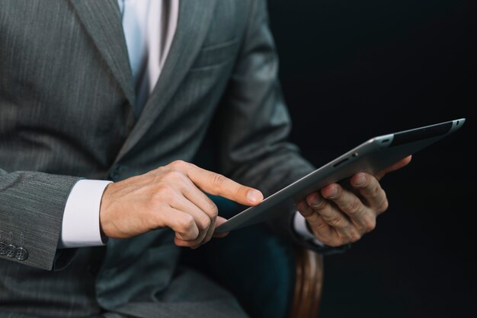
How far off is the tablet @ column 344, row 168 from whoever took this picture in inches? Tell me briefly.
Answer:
The tablet @ column 344, row 168 appears at a camera distance of 43.0 in.
